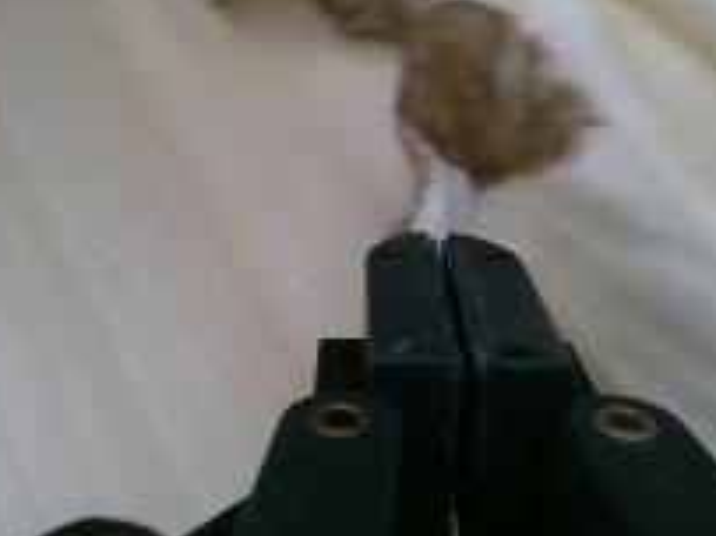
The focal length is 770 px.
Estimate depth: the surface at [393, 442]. 6.8 cm
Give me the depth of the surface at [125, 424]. 13.3 cm
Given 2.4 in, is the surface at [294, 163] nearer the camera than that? Nope
